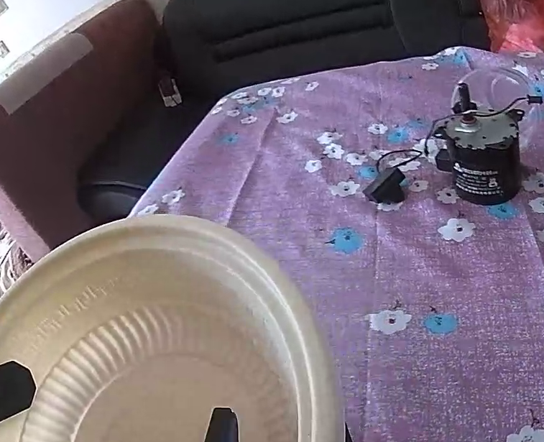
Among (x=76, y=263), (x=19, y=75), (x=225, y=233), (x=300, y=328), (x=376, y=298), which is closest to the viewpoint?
(x=300, y=328)

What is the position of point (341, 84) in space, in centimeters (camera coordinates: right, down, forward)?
(8.7, -17.6, 53.9)

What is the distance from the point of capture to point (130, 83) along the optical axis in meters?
1.531

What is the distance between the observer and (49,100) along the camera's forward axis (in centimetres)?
122.6

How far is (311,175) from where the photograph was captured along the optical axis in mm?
418

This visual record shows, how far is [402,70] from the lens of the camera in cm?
51.5

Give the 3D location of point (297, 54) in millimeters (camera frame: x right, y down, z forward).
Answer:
(80, -530, 1330)

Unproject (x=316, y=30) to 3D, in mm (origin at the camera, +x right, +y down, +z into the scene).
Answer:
(136, -606, 1298)

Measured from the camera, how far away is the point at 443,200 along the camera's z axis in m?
0.329

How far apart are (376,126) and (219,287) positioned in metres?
0.355

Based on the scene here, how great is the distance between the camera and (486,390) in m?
0.207

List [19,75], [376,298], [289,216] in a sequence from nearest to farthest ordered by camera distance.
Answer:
[376,298]
[289,216]
[19,75]

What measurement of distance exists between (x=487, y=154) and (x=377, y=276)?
11.9cm

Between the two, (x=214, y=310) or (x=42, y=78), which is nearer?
(x=214, y=310)

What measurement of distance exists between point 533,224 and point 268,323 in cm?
25.4

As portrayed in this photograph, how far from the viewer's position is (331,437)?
3.18 inches

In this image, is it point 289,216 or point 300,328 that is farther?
point 289,216

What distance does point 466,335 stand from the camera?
0.235 m

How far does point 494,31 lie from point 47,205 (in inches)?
52.04

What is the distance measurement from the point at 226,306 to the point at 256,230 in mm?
251

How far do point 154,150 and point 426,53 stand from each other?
85.1 centimetres

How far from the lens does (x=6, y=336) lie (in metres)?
0.145

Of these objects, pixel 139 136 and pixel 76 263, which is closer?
pixel 76 263
